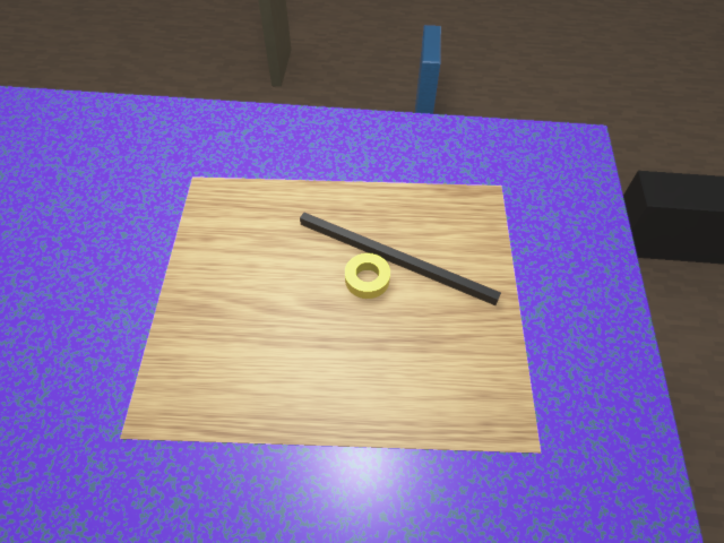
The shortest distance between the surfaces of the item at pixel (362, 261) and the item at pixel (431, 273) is 1 cm.
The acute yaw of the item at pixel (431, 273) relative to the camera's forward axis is 64°.
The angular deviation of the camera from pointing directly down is 34°.
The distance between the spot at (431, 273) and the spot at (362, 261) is 9 cm.
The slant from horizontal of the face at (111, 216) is 0°.
